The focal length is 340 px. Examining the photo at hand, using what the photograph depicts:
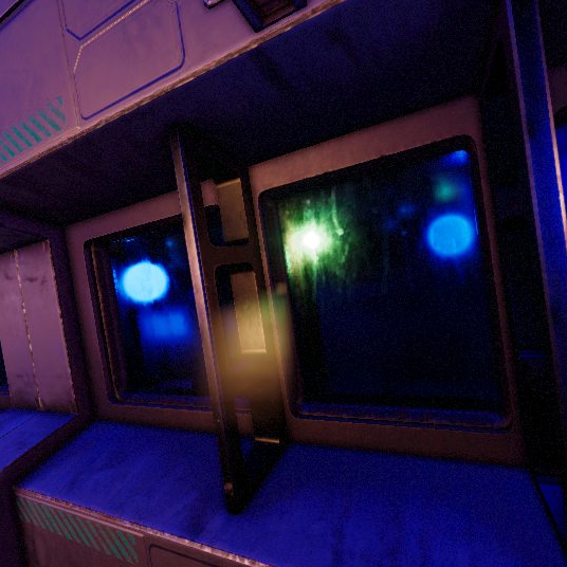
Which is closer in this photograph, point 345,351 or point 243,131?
point 243,131

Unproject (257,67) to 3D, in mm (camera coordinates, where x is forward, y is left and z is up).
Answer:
(1079, 83, 698)

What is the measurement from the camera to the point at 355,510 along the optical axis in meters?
1.28

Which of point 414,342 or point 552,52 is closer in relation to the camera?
point 552,52

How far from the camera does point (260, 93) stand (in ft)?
3.91

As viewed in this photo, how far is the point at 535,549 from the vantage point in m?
1.02

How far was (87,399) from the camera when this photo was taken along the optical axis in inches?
95.1

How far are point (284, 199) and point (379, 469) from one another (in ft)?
4.38

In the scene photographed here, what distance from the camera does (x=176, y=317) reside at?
223cm

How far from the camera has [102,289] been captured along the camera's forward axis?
2.40m

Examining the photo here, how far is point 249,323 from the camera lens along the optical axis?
1.67 metres

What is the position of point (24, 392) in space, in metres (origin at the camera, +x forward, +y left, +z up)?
(2.63, 1.98, -0.84)

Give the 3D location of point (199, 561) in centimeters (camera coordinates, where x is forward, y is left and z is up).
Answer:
(133, 32, -107)

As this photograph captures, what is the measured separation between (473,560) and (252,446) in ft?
3.37

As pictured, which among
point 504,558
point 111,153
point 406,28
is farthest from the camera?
point 111,153

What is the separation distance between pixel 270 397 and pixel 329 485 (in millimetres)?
450

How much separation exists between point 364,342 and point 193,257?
2.98ft

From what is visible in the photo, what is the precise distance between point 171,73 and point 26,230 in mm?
1685

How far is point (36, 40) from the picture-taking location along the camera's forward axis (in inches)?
57.8

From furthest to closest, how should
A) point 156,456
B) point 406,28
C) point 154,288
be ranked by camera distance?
1. point 154,288
2. point 156,456
3. point 406,28

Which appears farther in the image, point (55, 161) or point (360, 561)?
point (55, 161)

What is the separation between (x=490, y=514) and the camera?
3.74ft

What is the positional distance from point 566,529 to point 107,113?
2082mm
